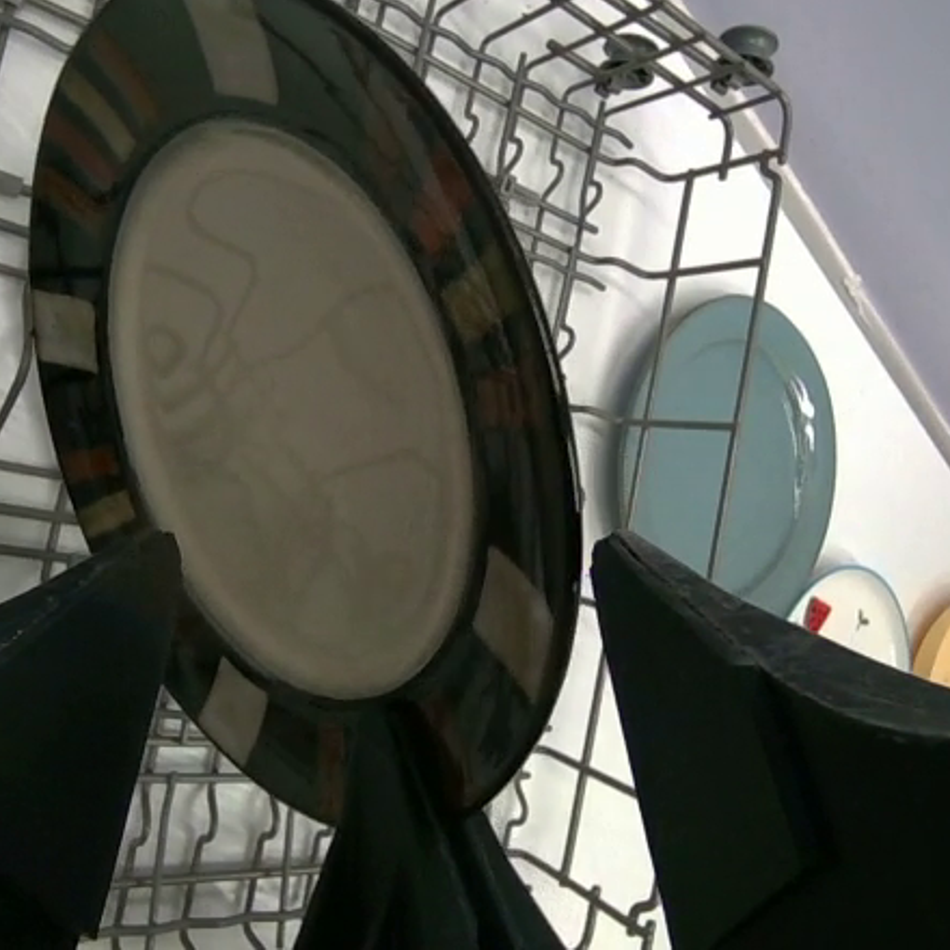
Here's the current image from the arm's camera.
### Which half of the photo, left or right, would you crop off to get rid of the part of the black-rimmed plate at <299, 372>?
left

### To get the black-rimmed plate at <299, 372> more centred, should the arm rotate the camera a bit right?
no

